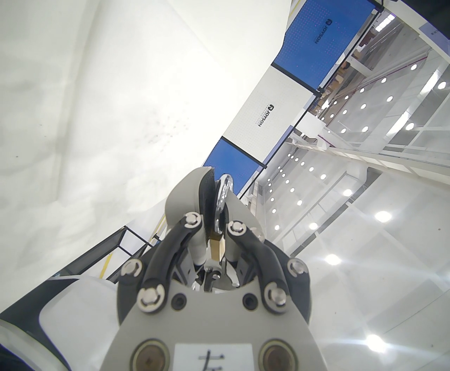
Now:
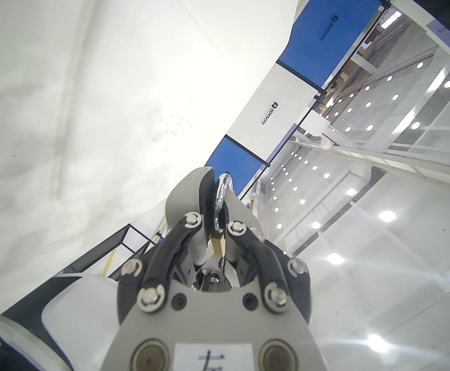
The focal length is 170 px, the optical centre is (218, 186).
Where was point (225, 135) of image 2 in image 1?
[222, 137]
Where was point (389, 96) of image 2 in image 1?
[383, 97]
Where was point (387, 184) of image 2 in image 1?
[383, 185]
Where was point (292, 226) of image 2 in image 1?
[289, 227]
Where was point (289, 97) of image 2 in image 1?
[285, 99]
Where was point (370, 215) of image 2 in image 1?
[366, 215]
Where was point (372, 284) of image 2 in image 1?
[370, 284]
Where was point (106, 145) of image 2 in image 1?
[104, 147]
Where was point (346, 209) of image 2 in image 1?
[342, 209]
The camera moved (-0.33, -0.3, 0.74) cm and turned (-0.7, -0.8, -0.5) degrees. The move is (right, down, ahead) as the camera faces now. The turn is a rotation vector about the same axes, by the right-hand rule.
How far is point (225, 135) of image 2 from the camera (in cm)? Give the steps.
In image 1: (222, 137)
Lens distortion: small
Corrected for the turn = (222, 137) rotated by (0.7, 0.8, 0.5) degrees = (225, 135)
Parallax in x = 225 - 225 = 0 px, too small to triangulate
Depth ≈ 324.3 cm
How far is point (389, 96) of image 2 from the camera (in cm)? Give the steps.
In image 1: (383, 97)
Lens distortion: too large to triangulate
Depth ≈ 735.7 cm
